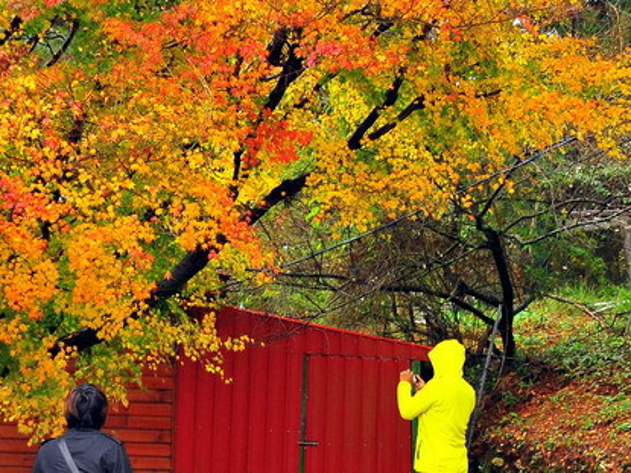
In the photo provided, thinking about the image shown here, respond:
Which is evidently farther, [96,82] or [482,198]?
[482,198]

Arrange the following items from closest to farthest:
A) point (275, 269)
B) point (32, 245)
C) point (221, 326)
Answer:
point (32, 245), point (275, 269), point (221, 326)

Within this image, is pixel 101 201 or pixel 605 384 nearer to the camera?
pixel 101 201

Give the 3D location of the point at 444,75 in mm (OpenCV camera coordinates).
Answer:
(990, -1240, 9284)

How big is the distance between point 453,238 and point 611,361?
2480 millimetres

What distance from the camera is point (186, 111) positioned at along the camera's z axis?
332 inches

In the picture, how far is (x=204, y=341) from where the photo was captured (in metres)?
11.5

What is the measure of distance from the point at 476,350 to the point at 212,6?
26.5 ft

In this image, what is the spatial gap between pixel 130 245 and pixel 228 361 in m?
5.85

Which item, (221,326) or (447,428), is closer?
(447,428)

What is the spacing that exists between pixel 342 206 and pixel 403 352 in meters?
4.21

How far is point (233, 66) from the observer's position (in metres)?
8.75

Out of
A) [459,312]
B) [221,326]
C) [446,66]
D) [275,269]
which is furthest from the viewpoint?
[459,312]

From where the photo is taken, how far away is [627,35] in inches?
679

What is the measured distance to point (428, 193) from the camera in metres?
10.4

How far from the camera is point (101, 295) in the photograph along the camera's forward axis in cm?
795

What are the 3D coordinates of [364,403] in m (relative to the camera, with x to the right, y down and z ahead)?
(0.56, 1.96, 13.98)

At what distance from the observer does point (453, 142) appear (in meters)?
10.2

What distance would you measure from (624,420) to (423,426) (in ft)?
16.0

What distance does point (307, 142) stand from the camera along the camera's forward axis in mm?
9392

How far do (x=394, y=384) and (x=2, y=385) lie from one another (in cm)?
537

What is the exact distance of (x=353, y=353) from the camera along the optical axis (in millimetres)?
13964

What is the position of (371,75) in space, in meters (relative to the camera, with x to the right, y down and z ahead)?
(0.43, -1.24, 9.29)
